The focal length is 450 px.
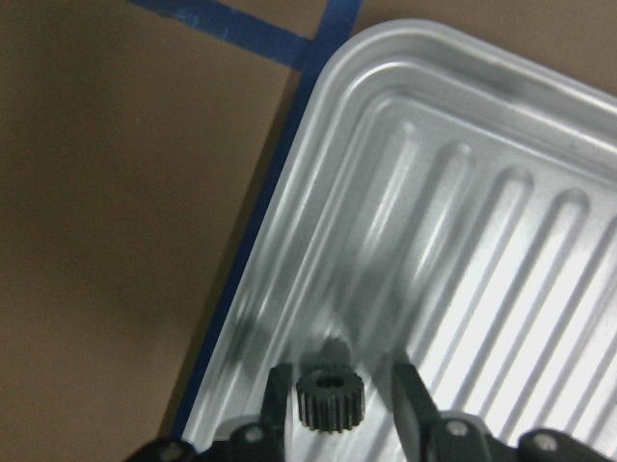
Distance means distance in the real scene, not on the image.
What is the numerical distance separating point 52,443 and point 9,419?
18 millimetres

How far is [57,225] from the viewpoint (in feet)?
0.486

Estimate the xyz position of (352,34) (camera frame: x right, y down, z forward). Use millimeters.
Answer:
(13, -61, 138)

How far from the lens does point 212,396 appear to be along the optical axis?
15.5 centimetres

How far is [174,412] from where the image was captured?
159 millimetres

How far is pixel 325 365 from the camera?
6.07 inches

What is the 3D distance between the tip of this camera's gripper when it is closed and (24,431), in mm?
116

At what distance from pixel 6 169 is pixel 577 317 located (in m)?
0.195

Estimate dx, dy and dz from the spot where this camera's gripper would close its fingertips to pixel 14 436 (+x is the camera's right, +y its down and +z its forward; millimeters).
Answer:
(-119, 17, 1)

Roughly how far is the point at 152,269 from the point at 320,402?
0.229ft

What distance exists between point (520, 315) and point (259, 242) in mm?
90

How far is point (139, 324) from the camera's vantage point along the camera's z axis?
0.504 ft

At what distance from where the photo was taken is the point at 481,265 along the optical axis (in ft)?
0.486

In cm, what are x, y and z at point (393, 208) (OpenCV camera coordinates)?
(2.7, -0.7, 14.5)

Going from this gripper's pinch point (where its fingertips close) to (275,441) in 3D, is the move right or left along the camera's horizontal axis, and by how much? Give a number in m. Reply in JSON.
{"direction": "left", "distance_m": 0.020}

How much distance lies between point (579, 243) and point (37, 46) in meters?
0.184

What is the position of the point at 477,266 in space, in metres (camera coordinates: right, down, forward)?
(0.055, 0.012, 0.148)

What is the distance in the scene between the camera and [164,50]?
0.456 ft

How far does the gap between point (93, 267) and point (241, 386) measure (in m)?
0.064

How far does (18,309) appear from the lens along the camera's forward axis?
153 millimetres

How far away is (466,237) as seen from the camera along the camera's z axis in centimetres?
14.7
